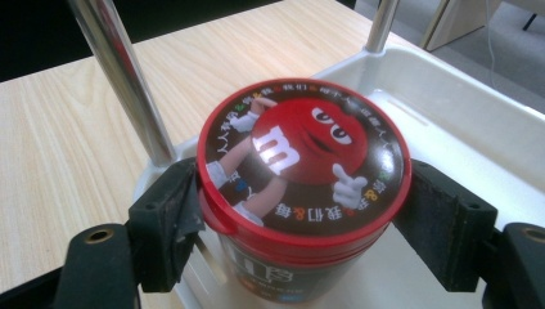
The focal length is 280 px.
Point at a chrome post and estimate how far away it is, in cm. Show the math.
Position in the image: (122, 84)
Edge pixels: (112, 85), (140, 71)
Size in the image = √((140 - 112)² + (85 - 71)²) = 31 px
Actual size ≈ 1.1 cm
Depth = focal length × actual size / size in the image = 280 × 1.1 / 31 = 9.9 cm
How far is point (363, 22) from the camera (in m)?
0.38
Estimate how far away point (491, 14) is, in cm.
163.4
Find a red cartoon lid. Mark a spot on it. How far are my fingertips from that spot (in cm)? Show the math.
Where the fingertips would meet: pixel (294, 175), depth ≈ 11.2 cm
Red cartoon lid: pixel (302, 155), depth ≈ 8.1 cm
Ahead = object depth - fingertip depth = 8.1 - 11.2 = -3.1 cm
Right of the fingertips ≈ 0.0 cm
Down from the fingertips ≈ -0.8 cm
Straight-line distance = √(ahead² + right² + down²) = √((-3.1)² + 0.0² + (-0.8)²) = 3.2 cm
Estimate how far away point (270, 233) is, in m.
0.07
